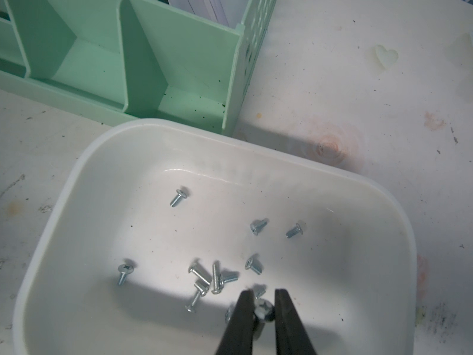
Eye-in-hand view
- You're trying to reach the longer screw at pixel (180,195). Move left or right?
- left
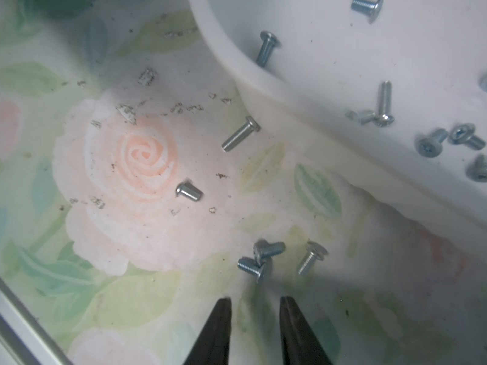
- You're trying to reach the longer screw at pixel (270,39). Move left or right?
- right
